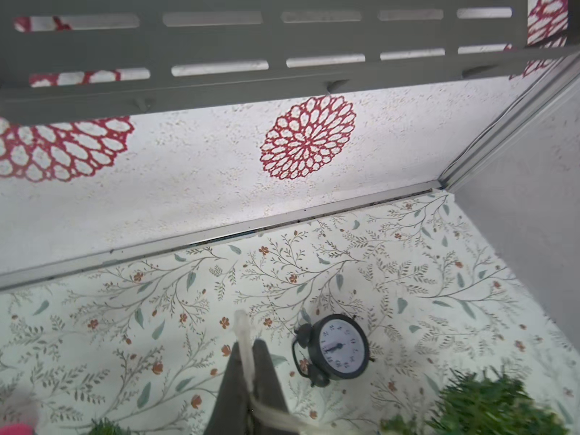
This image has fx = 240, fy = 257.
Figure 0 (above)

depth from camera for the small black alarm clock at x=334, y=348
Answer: 0.39 m
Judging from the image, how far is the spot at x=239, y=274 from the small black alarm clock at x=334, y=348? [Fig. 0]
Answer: 0.19 m
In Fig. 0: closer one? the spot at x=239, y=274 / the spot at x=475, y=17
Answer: The spot at x=475, y=17
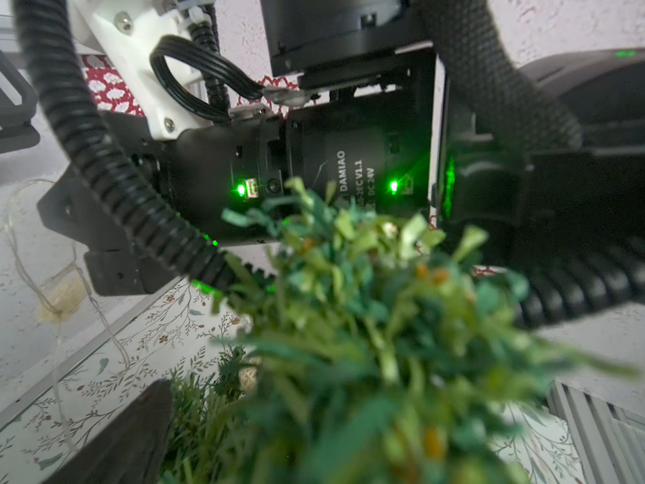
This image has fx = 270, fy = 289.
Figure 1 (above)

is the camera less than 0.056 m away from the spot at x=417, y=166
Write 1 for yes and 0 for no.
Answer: 0
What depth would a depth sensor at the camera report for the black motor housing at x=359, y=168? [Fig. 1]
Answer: 0.09 m
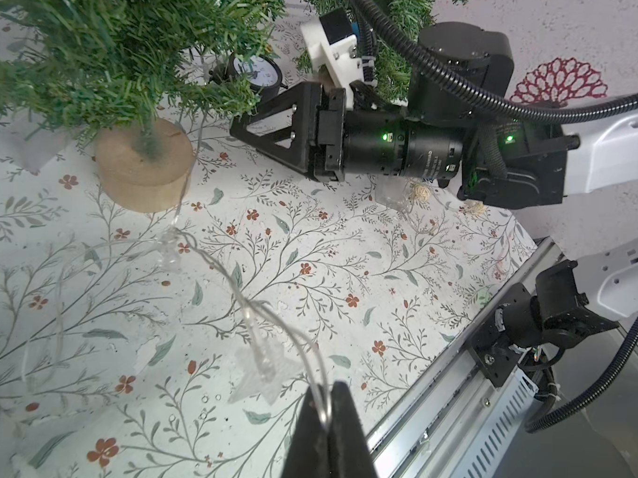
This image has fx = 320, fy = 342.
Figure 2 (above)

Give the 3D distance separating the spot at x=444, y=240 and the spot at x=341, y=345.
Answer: 0.27 m
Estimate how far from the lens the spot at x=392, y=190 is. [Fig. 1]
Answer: 0.09 m
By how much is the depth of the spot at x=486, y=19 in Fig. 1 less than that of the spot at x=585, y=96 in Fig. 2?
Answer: 0.51 m
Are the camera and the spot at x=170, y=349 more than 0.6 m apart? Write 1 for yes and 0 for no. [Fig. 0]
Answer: 0
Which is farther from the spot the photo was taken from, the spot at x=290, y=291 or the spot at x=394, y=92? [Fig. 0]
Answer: The spot at x=290, y=291
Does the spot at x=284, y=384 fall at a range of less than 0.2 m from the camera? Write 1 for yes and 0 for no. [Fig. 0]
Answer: 0
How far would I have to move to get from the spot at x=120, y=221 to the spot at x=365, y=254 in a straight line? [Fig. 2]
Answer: 0.30 m
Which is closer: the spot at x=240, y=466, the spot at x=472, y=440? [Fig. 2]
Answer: The spot at x=240, y=466
